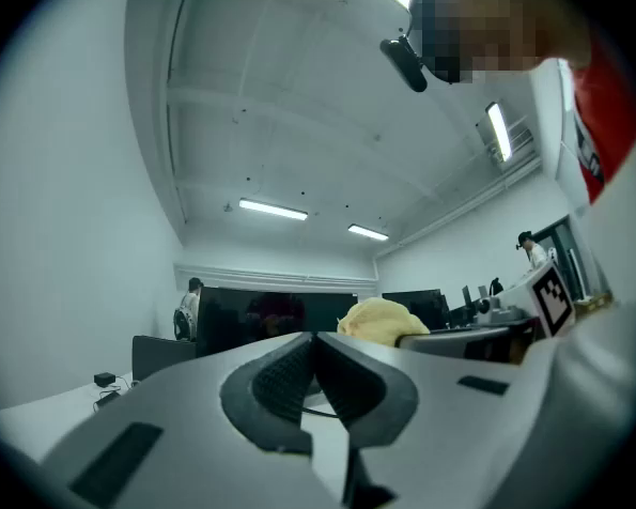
Operator: Estimate depth: point (239, 209). A rough figure will do. Tell me briefly.
Robot: It's 11 feet away.
Operator: Say whether point (258, 234) is located less than 9 feet from the camera that shot this.
Robot: no
Operator: Point (360, 271): how much farther than point (316, 148)? A rough figure will do. Tell me briefly.
Robot: Looks like 8 feet.
Operator: From this vantage point, how far off is point (394, 268)? A rough figure will do. Tell me briefly.
Robot: 15 feet.
Operator: Distance of point (237, 148) from the lens? A rough figure will do. Tell me briefly.
Robot: Somewhere near 7 feet.
Operator: How far is point (319, 194) from where the picture was taken? A rough figure will do. Tell me briefly.
Robot: About 11 feet.
